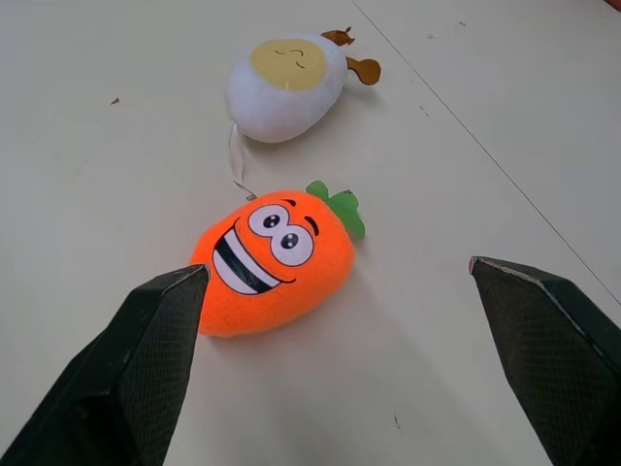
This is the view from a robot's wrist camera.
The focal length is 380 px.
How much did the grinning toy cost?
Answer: The photo doesn't show what it cost.
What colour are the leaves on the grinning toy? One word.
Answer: Green
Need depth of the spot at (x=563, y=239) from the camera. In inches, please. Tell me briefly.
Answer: Maybe 11.4 in.
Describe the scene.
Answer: Two plush toys with cartoon faces lie on a pale, flat surface: an orange carrot-like one with a big grin and a white one with a yellow face patch. Two black gripper fingers reach in from the lower left and right. A few small dark specks and a thin dark line are visible on the surface.
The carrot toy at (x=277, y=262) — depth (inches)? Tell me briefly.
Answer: Approximately 6.9 in.
